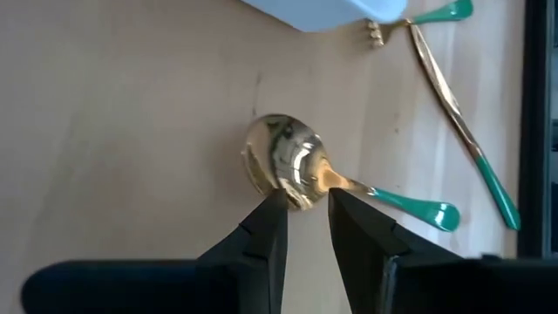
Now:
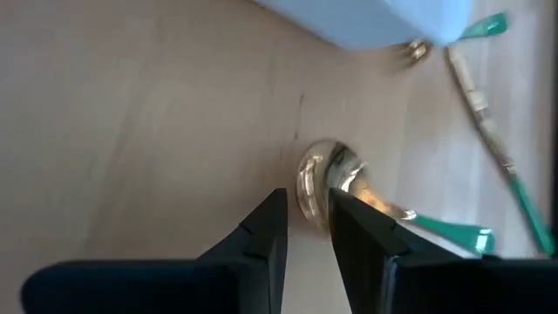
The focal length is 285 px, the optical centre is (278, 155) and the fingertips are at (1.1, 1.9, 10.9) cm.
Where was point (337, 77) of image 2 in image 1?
[295, 58]
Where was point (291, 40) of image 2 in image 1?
[245, 21]
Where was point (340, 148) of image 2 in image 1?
[289, 120]
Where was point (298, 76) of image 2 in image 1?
[253, 56]
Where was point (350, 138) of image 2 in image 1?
[310, 118]
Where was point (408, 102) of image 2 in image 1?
[370, 84]
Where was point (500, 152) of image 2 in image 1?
[466, 135]
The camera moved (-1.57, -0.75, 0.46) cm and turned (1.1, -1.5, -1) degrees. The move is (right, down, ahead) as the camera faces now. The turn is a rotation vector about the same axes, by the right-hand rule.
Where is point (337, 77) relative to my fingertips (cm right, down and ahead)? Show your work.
Match in image 1: (295, 58)
Lens distortion: small
With the camera's turn undone = (295, 58) rotated by (-1.1, 1.5, 1) degrees = (304, 64)
Shift in x = 304 - 337 = -33 px
Pixels from centre = 304 - 278 = 26 px
Depth = (focal length * move right - pixels from centre * move ahead) / shift = (285 * (-1.57) - 26 * 0.46) / (-33) = (-447.45 - 11.96) / (-33) = -459.41 / (-33) = 13.9 cm
Right of the camera = (x - centre x) * depth / focal length = (337 - 278) * 13.9 / 285 = 2.9 cm
Down from the camera = (y - centre y) * depth / focal length = (77 - 155) * 13.9 / 285 = -3.8 cm
From the fingertips = (right, down, depth) - fingertips = (2.9, -3.8, 13.9) - (1.1, 1.9, 10.9) = (1.8, -5.7, 3.0) cm
Is that point where the fingertips would close? no
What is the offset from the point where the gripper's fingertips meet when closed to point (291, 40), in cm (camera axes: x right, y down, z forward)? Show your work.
Match in image 1: (245, 21)
Lens distortion: small
With the camera's turn undone = (245, 21) rotated by (-1.1, 1.5, 1) degrees = (255, 27)
Shift in x = 255 - 291 = -36 px
Pixels from centre = 255 - 278 = -23 px
Depth = (focal length * move right - pixels from centre * move ahead) / shift = (285 * (-1.57) - (-23) * 0.46) / (-36) = (-447.45 - (-10.58)) / (-36) = -436.87 / (-36) = 12.1 cm
Right of the camera = (x - centre x) * depth / focal length = (291 - 278) * 12.1 / 285 = 0.6 cm
Down from the camera = (y - centre y) * depth / focal length = (40 - 155) * 12.1 / 285 = -4.9 cm
From the fingertips = (right, down, depth) - fingertips = (0.6, -4.9, 12.1) - (1.1, 1.9, 10.9) = (-0.5, -6.8, 1.2) cm
Is that point where the fingertips would close? no
